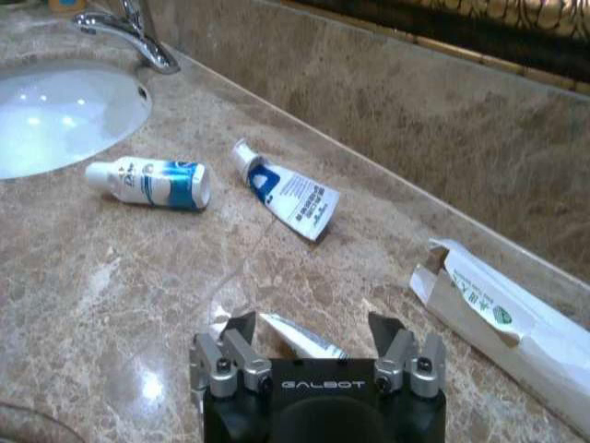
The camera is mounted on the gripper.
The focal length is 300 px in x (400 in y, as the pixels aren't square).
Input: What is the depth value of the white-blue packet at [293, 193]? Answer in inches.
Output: 13.8 inches.
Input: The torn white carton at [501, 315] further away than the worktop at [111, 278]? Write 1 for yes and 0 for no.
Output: 0
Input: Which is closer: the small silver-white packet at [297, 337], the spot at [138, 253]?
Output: The small silver-white packet at [297, 337].
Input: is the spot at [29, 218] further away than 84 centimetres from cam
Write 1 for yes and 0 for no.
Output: 0
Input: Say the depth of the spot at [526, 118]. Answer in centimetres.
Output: 27.9 centimetres.
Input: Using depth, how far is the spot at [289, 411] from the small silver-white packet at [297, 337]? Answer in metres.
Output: 0.112 metres.
